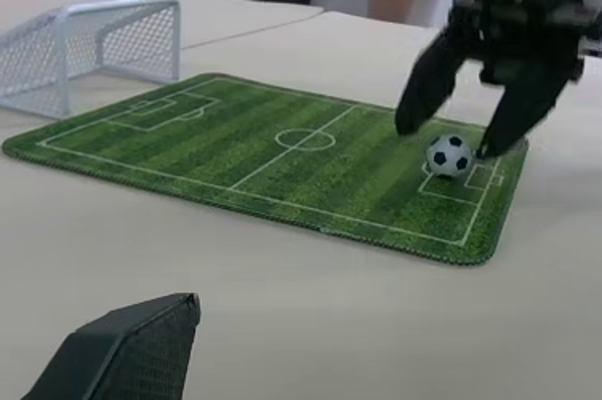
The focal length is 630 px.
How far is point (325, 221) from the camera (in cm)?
25.4
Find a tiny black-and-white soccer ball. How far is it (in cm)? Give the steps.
Location: (449, 154)
Opposite edges: (428, 159), (471, 153)
Span in pixels = √((471 − 428)² + (159 − 153)²) = 43 px
Physical span ≈ 2.1 cm
Depth = focal length × physical span ÷ span in pixels = 630 × 2.1 ÷ 43 = 30.8 cm
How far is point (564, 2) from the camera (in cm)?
28.3
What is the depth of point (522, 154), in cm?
35.8
